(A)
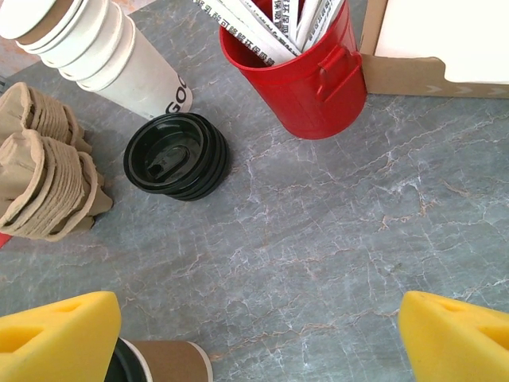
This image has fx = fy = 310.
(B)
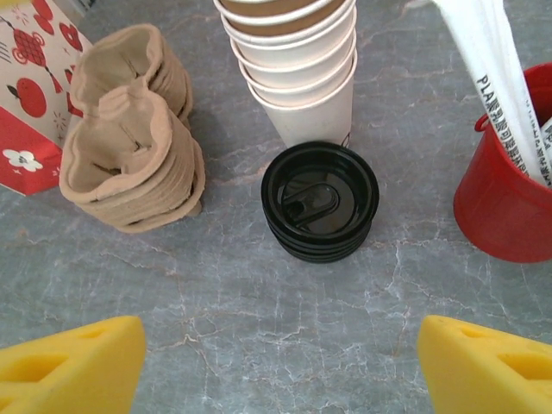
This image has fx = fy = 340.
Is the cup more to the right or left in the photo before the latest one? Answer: Left
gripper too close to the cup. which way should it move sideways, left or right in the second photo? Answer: Left
